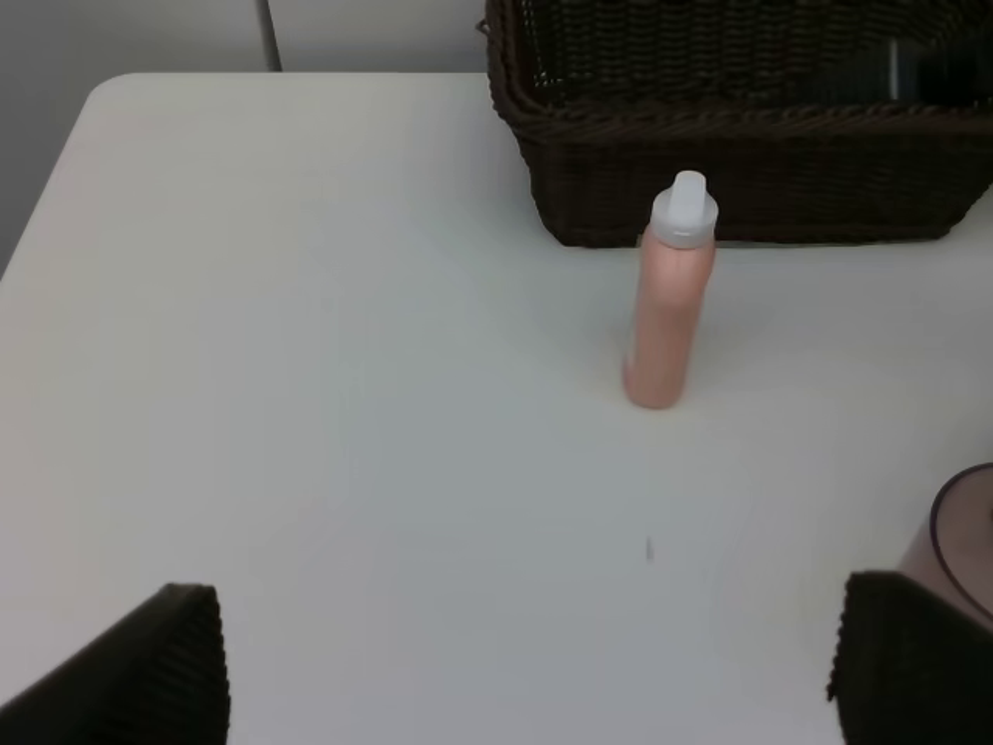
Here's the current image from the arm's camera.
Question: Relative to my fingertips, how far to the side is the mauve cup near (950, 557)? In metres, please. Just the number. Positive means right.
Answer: +0.149

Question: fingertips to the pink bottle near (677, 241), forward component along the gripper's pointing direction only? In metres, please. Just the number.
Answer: 0.281

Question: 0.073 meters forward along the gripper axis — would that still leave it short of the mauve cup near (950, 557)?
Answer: Yes.

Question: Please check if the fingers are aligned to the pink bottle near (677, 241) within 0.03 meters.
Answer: No.

